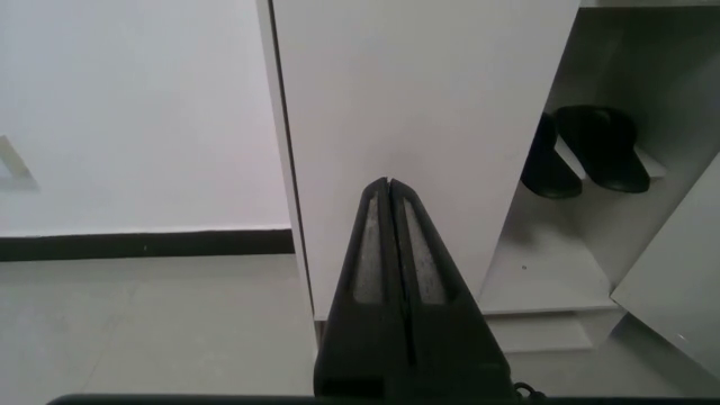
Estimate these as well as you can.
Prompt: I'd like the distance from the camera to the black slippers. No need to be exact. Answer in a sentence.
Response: The depth is 484 millimetres.

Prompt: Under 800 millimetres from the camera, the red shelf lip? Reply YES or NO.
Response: I can't tell, because I don't see any red shelf lip.

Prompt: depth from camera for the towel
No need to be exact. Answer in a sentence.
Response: I'd need a view that shows the towel, and this one doesn't.

